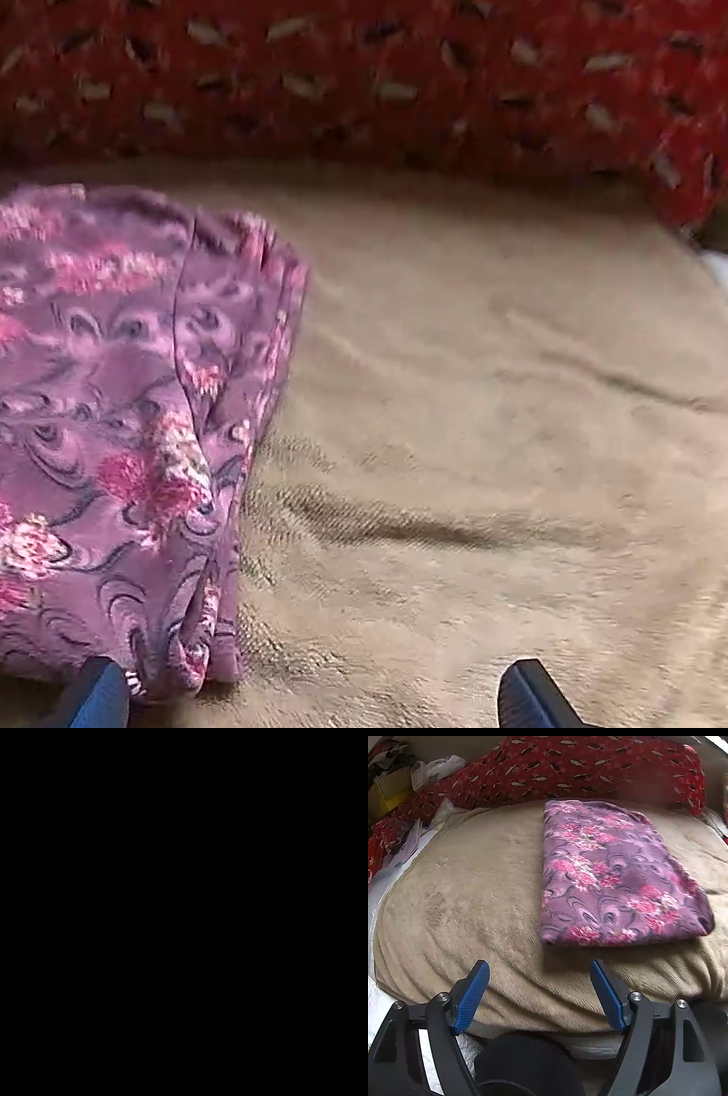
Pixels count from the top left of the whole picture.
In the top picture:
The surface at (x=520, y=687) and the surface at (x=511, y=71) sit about 53 centimeters from each other.
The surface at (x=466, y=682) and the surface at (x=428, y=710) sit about 2 centimeters from each other.
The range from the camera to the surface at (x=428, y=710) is 17 centimeters.
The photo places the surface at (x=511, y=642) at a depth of 19 centimeters.
